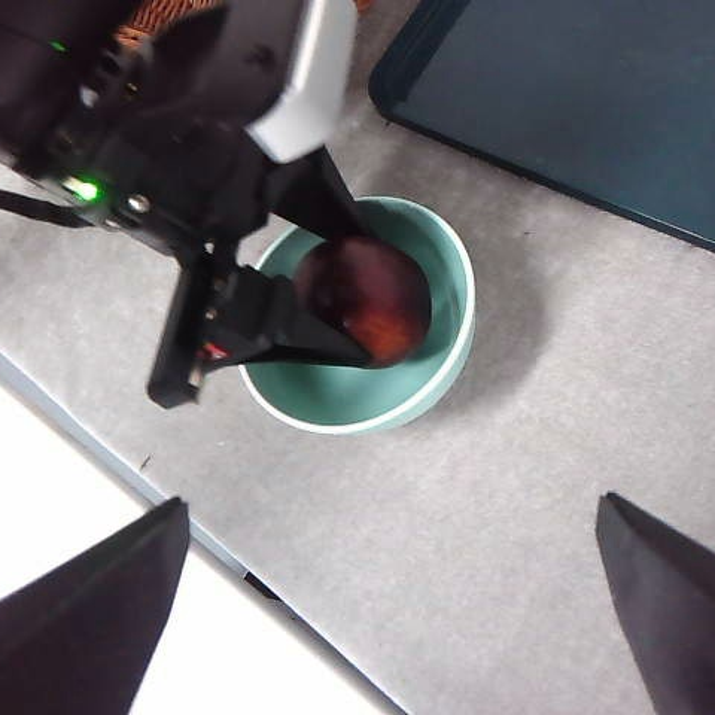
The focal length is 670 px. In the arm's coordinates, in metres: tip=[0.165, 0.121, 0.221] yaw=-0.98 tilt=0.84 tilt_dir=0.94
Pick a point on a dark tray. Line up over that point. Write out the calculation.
Dark tray: at (650, 106)
Where the gripper would land: (552, 593)
Gap right in the picture ≈ 0.073 m
Gap up in the picture ≈ 0.239 m
Picture right, in the arm's axes = (cos(yaw), sin(yaw)) = (cos(-0.98), sin(-0.98)) = (0.557, -0.830)
Picture up, in the arm's axes = (-sin(yaw), cos(yaw)) = (0.830, 0.557)
Move = gap right × picture right + gap up × picture up = 0.073 × (0.557, -0.830) + 0.239 × (0.830, 0.557) = (0.239, 0.073) m
Goal = tip + move = (0.165, 0.121) + (0.239, 0.073) = (0.404, 0.194) m
Distance to move = √(0.239² + 0.073²) = 0.250 m
Lined up to begin with (within 0.02 m)? 0.250 ≥ 0.02, so no
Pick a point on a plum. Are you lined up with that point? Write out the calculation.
Plum: at (368, 297)
Where the gripper would land: (552, 593)
Gap right in the picture ≈ -0.057 m
Gap up in the picture ≈ 0.118 m
Picture right, in the arm's axes = (cos(yaw), sin(yaw)) = (cos(-0.98), sin(-0.98)) = (0.557, -0.830)
Picture up, in the arm's axes = (-sin(yaw), cos(yaw)) = (0.830, 0.557)
Move = gap right × picture right + gap up × picture up = -0.057 × (0.557, -0.830) + 0.118 × (0.830, 0.557) = (0.066, 0.113) m
Goal = tip + move = (0.165, 0.121) + (0.066, 0.113) = (0.231, 0.234) m
Distance to move = √(0.066² + 0.113²) = 0.131 m
Lined up (within 0.02 m)? 0.131 ≥ 0.02, so no
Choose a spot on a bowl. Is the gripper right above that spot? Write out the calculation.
Bowl: at (338, 395)
Where the gripper would land: (552, 593)
Gap right in the picture ≈ -0.095 m
Gap up in the picture ≈ 0.095 m
Picture right, in the arm's axes = (cos(yaw), sin(yaw)) = (cos(-0.98), sin(-0.98)) = (0.557, -0.830)
Picture up, in the arm's axes = (-sin(yaw), cos(yaw)) = (0.830, 0.557)
Move = gap right × picture right + gap up × picture up = -0.095 × (0.557, -0.830) + 0.095 × (0.830, 0.557) = (0.026, 0.132) m
Goal = tip + move = (0.165, 0.121) + (0.026, 0.132) = (0.191, 0.253) m
Distance to move = √(0.026² + 0.132²) = 0.135 m
Lined up (within 0.02 m)? 0.135 ≥ 0.02, so no
